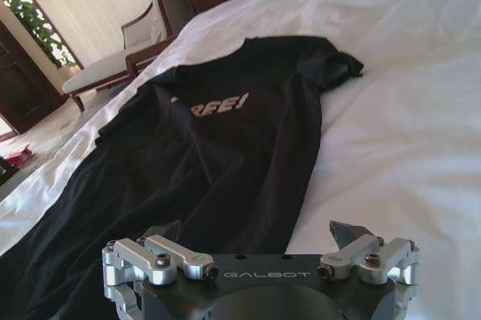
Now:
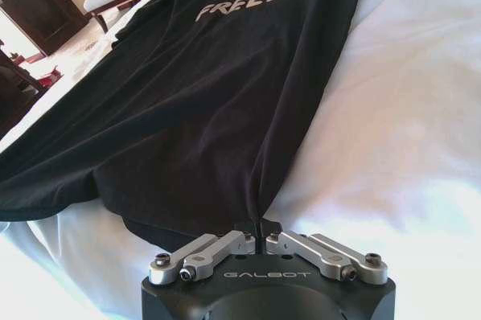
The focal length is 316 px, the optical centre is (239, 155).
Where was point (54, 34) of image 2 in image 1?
[29, 114]
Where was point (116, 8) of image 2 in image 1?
[94, 89]
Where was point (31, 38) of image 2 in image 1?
[5, 117]
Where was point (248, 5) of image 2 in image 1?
[219, 110]
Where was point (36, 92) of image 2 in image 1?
[4, 171]
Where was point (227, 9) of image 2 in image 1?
[199, 112]
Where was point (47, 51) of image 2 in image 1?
[19, 130]
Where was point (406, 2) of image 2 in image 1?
[359, 122]
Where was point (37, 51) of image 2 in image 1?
[9, 130]
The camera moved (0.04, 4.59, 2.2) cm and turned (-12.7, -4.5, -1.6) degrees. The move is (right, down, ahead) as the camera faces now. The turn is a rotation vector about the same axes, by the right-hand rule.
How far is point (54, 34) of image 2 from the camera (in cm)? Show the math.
In image 1: (29, 114)
Lens distortion: small
With the camera's turn undone = (29, 114) rotated by (12.7, 4.5, 1.6) degrees = (55, 38)
Shift in y = 38 - 34 = 4 px, too small to triangulate
Estimated depth: about 439.5 cm
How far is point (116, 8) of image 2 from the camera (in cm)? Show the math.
In image 1: (94, 89)
Lens distortion: small
With the camera's turn undone = (94, 89) rotated by (12.7, 4.5, 1.6) degrees = (116, 11)
Shift in y = 11 - 8 = 3 px, too small to triangulate
Estimated depth: about 431.4 cm
